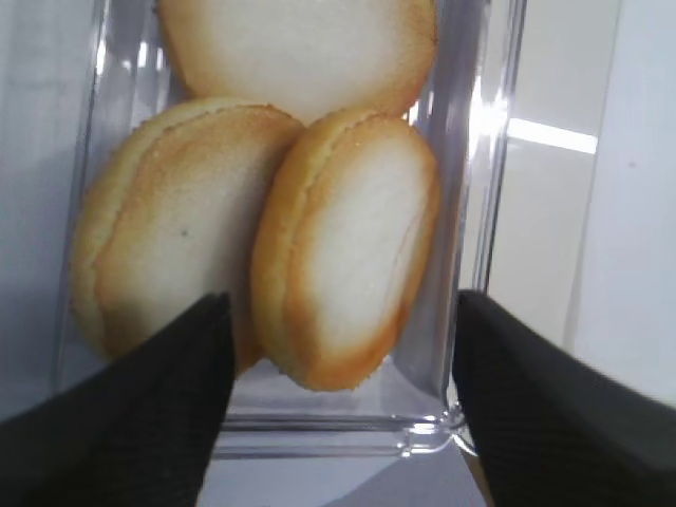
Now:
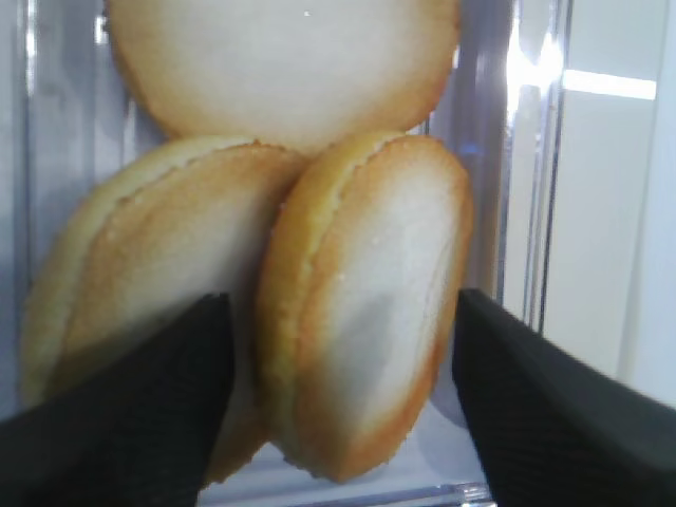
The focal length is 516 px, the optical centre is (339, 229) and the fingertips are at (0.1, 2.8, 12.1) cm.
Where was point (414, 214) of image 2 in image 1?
[390, 180]
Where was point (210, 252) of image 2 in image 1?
[226, 186]
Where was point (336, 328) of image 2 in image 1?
[320, 253]
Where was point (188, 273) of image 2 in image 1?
[208, 199]
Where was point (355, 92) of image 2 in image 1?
[349, 86]
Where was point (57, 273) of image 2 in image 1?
[113, 176]
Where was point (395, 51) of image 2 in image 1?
[384, 55]
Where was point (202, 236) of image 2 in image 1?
[222, 171]
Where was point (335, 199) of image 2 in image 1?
[328, 148]
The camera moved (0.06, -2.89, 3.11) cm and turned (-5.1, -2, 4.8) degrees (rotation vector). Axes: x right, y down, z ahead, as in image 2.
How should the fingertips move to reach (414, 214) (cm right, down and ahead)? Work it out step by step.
In image 1: (390, 180)
Lens distortion: small
Corrected for the turn = (390, 180) rotated by (5.1, 2, -4.8) degrees = (403, 128)
Parallax in y = 128 - 214 = -86 px
Pixels from centre = 128 - 229 = -101 px
Depth = (focal length * move down - pixels from centre * move ahead) / parallax = (516 * (-2.89) - (-101) * 3.11) / (-86) = (-1491.24 - (-314.11)) / (-86) = -1177.13 / (-86) = 13.7 cm
Right of the camera = (x - centre x) * depth / focal length = (414 - 339) * 13.7 / 516 = 2.0 cm
Down from the camera = (y - centre y) * depth / focal length = (214 - 229) * 13.7 / 516 = -0.4 cm
Offset = (right, down, depth) - fingertips = (2.0, -0.4, 13.7) - (0.1, 2.8, 12.1) = (1.9, -3.2, 1.6) cm
Between the fingers? no
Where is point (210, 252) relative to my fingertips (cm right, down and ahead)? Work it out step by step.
In image 1: (226, 186)
Lens distortion: small
Corrected for the turn = (226, 186) rotated by (5.1, 2, -4.8) degrees = (239, 149)
Parallax in y = 149 - 252 = -103 px
Pixels from centre = 149 - 229 = -80 px
Depth = (focal length * move down - pixels from centre * move ahead) / parallax = (516 * (-2.89) - (-80) * 3.11) / (-103) = (-1491.24 - (-248.8)) / (-103) = -1242.44 / (-103) = 12.1 cm
Right of the camera = (x - centre x) * depth / focal length = (210 - 339) * 12.1 / 516 = -3.0 cm
Down from the camera = (y - centre y) * depth / focal length = (252 - 229) * 12.1 / 516 = 0.5 cm
Offset = (right, down, depth) - fingertips = (-3.0, 0.5, 12.1) - (0.1, 2.8, 12.1) = (-3.1, -2.3, 0.0) cm
Between the fingers? no
